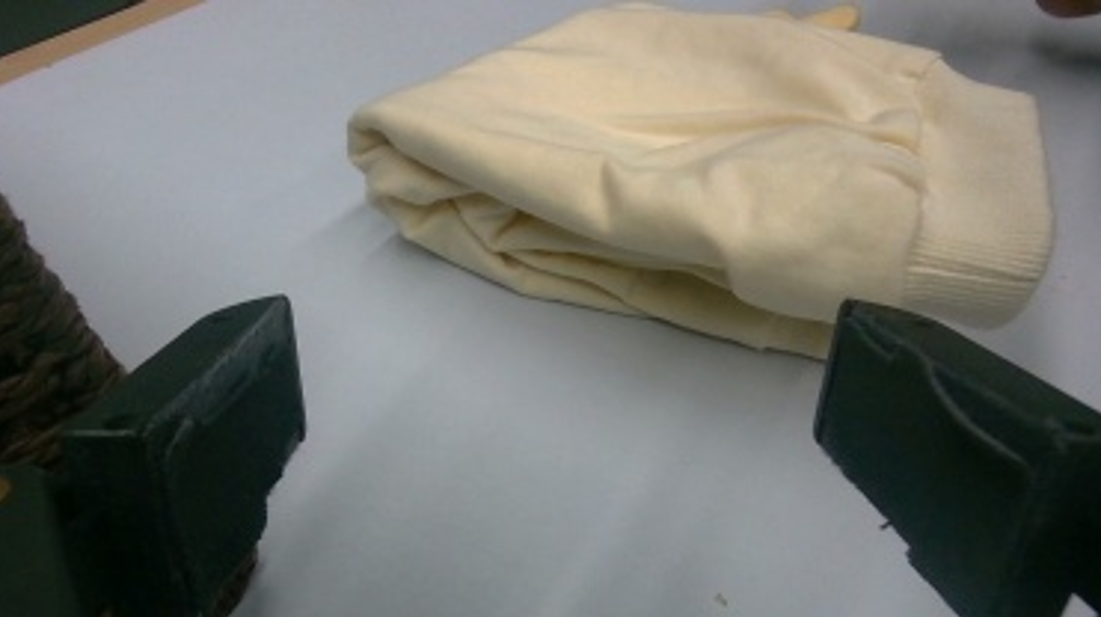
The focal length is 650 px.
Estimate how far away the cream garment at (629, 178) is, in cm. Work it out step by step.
Real size ~ 19.2 cm
Edges: (365, 175), (1045, 185)
Size in pixels = sqrt((1045 - 365)**2 + (185 - 175)**2) = 680 px
Depth = focal length * real size / size in pixels = 650 * 19.2 / 680 = 18.4 cm
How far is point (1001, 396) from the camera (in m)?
0.070
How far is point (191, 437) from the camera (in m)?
0.069
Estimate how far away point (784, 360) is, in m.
0.200
